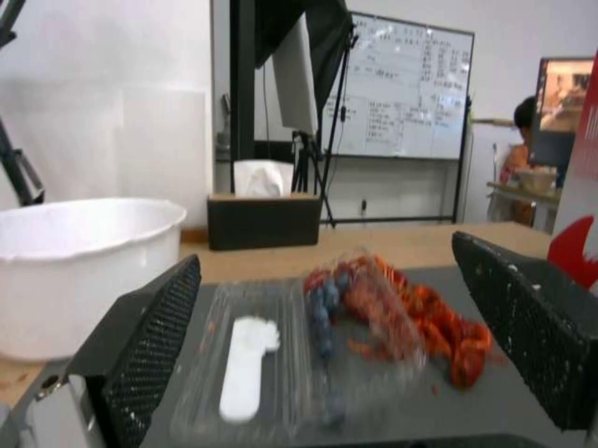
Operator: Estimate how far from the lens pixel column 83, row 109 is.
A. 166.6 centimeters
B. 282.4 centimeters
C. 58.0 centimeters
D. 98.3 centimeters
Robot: C. 58.0 centimeters
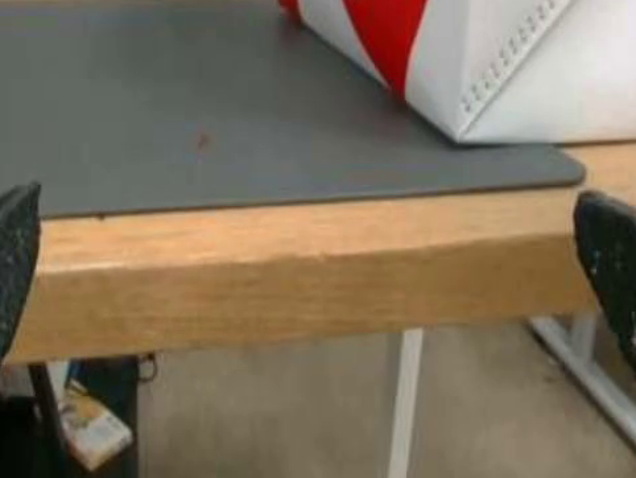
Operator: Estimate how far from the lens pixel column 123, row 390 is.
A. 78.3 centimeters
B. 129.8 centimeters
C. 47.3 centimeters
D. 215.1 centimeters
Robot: B. 129.8 centimeters
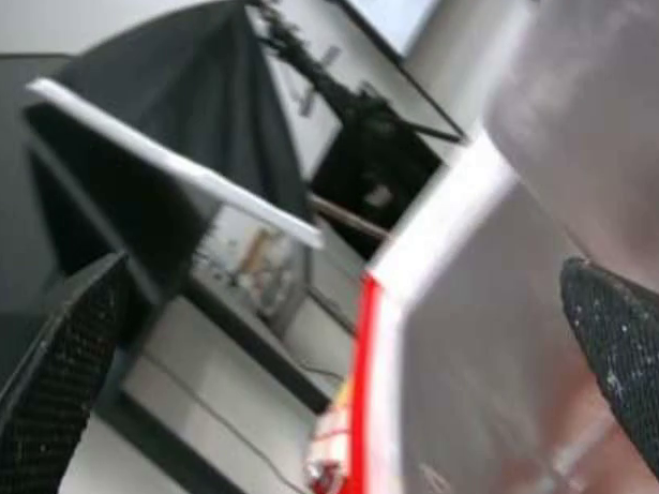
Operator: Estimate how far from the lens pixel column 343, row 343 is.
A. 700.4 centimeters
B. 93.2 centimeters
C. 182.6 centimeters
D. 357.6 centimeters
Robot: C. 182.6 centimeters
